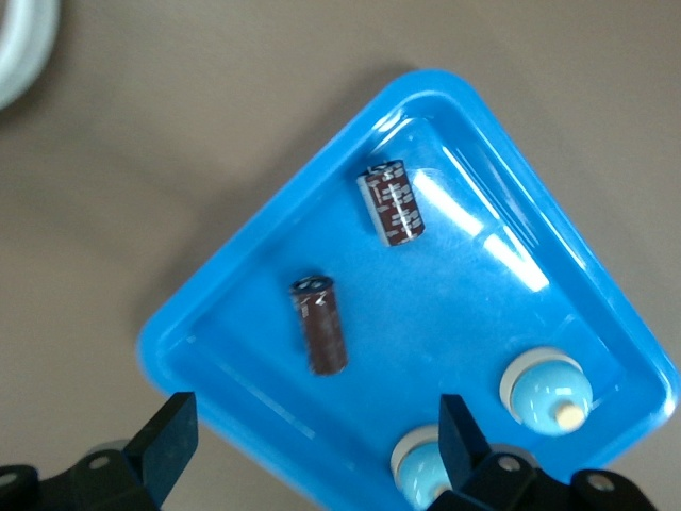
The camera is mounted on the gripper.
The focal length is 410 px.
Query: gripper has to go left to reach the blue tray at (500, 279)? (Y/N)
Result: N
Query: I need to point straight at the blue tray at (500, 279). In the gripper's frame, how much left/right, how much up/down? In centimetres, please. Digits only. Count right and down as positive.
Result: 12.3, -3.6
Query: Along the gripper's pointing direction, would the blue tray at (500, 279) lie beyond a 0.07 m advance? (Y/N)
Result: Y
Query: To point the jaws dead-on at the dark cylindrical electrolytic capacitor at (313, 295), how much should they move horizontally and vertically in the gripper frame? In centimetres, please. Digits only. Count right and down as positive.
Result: -0.9, -3.2
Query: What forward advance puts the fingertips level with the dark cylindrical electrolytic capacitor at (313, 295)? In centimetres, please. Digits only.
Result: 9.5
